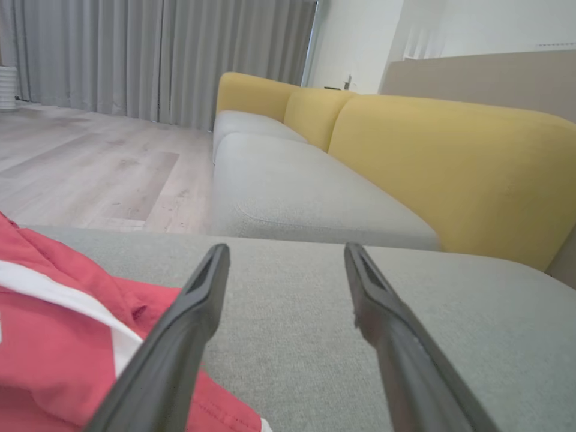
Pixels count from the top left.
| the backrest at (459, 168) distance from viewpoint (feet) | 2.6 |
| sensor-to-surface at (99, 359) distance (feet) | 0.5 |
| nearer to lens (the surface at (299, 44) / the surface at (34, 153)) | surface at (34, 153) |
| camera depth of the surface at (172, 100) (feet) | 10.8 |
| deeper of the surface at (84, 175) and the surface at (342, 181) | surface at (84, 175) |
